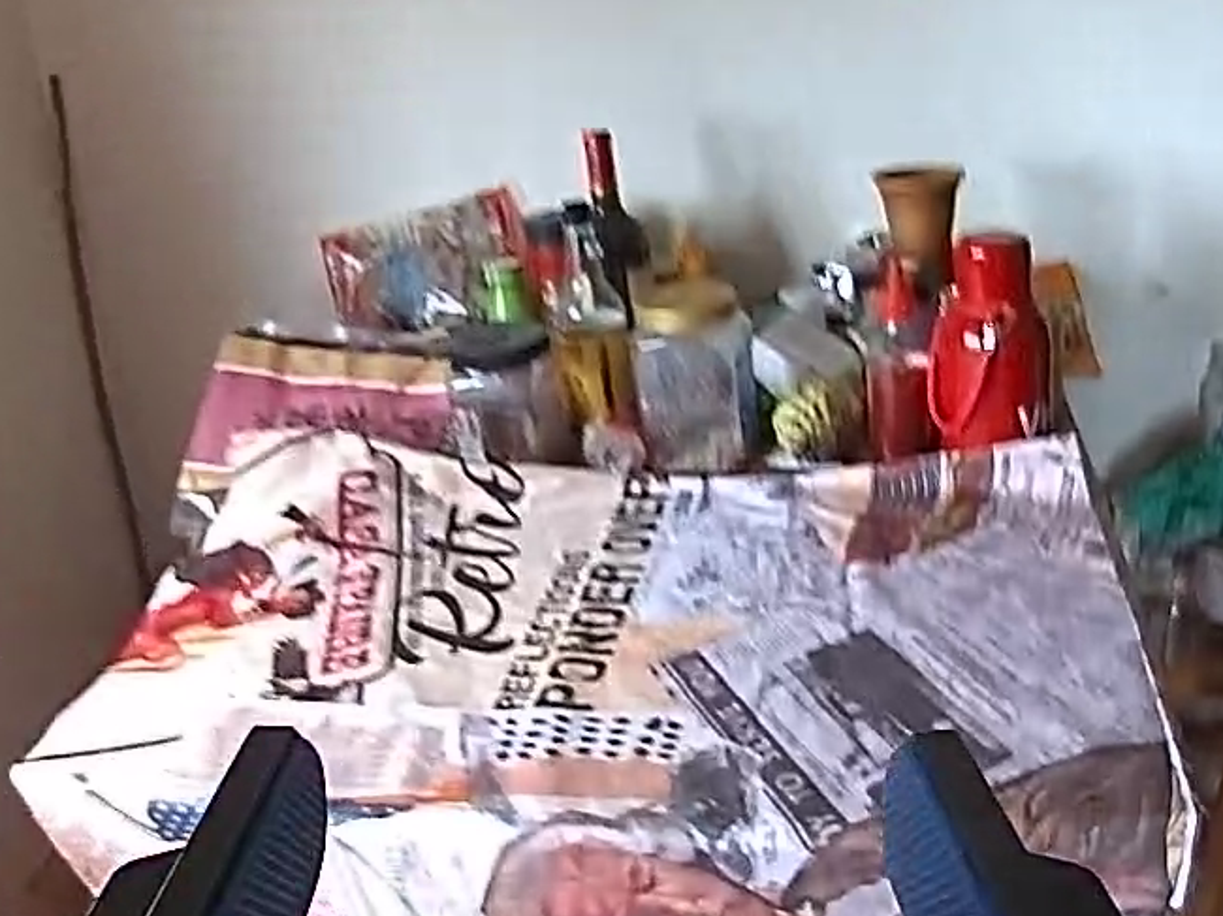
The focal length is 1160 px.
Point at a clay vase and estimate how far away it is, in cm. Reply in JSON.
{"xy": [924, 196], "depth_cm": 96.7}
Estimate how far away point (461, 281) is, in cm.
131.3
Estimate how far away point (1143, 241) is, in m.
1.163
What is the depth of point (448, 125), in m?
1.275
